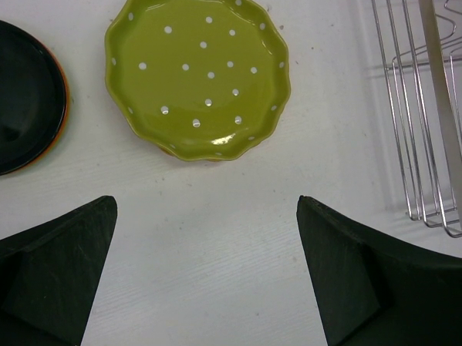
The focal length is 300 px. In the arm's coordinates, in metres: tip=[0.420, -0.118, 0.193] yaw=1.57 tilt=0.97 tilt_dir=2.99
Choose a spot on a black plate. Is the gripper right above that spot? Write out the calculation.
Black plate: pixel (17, 82)
Spot straight below the gripper: (175, 196)
Offset right in the image ≈ -0.152 m
Offset up in the image ≈ 0.111 m
Image right, in the arm's axes = (cos(yaw), sin(yaw)) = (cos(1.57), sin(1.57)) = (0.001, 1.000)
Image up, in the arm's axes = (-sin(yaw), cos(yaw)) = (-1.000, 0.001)
Move = offset right × image right + offset up × image up = -0.152 × (0.001, 1.000) + 0.111 × (-1.000, 0.001) = (-0.111, -0.152) m
Target = tip + move = (0.420, -0.118) + (-0.111, -0.152) = (0.309, -0.270) m
Distance to move = √((-0.111)² + (-0.152)²) = 0.188 m
Lined up (within 0.02 m)? 0.188 ≥ 0.02, so no
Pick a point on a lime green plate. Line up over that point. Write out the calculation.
Lime green plate: pixel (197, 75)
Spot straight below the gripper: (175, 196)
Offset right in the image ≈ 0.019 m
Offset up in the image ≈ 0.126 m
Image right, in the arm's axes = (cos(yaw), sin(yaw)) = (cos(1.57), sin(1.57)) = (0.001, 1.000)
Image up, in the arm's axes = (-sin(yaw), cos(yaw)) = (-1.000, 0.001)
Move = offset right × image right + offset up × image up = 0.019 × (0.001, 1.000) + 0.126 × (-1.000, 0.001) = (-0.126, 0.019) m
Target = tip + move = (0.420, -0.118) + (-0.126, 0.019) = (0.294, -0.099) m
Distance to move = √((-0.126)² + 0.019²) = 0.127 m
Already lined up (within 0.02 m)? 0.127 ≥ 0.02, so no
